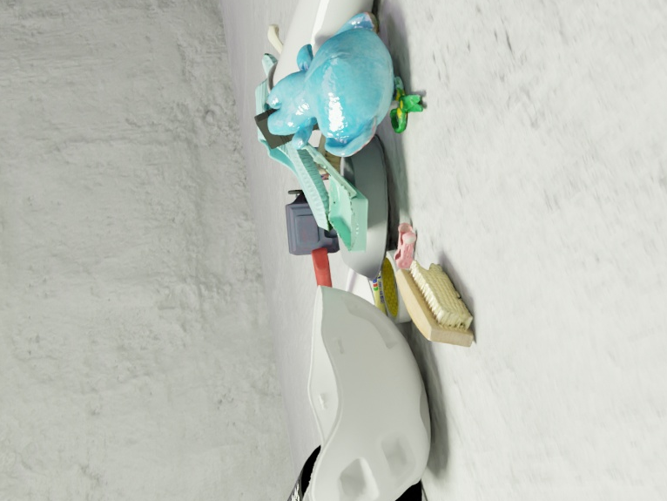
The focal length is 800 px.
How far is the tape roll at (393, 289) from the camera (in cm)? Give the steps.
Opposite edges: (386, 253), (406, 322)
Real size across the line of sight ~ 9.2 cm
Size in pixels = sqrt((406 - 386)**2 + (322 - 253)**2) = 72 px
Depth = focal length * real size / size in pixels = 800 * 9.2 / 72 = 102.2 cm
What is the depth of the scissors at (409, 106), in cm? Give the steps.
Opposite edges: (401, 78), (394, 132)
Real size across the line of sight ~ 6.0 cm
Size in pixels = sqrt((401 - 394)**2 + (132 - 78)**2) = 54 px
Depth = focal length * real size / size in pixels = 800 * 6.0 / 54 = 88.9 cm
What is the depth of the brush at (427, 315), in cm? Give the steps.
Opposite edges: (394, 274), (470, 346)
Real size across the line of sight ~ 10.7 cm
Size in pixels = sqrt((470 - 394)**2 + (346 - 274)**2) = 105 px
Depth = focal length * real size / size in pixels = 800 * 10.7 / 105 = 81.5 cm
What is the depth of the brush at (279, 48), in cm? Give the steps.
Opposite edges: (270, 25), (343, 174)
Real size across the line of sight ~ 26.0 cm
Size in pixels = sqrt((343 - 270)**2 + (174 - 25)**2) = 166 px
Depth = focal length * real size / size in pixels = 800 * 26.0 / 166 = 125.3 cm
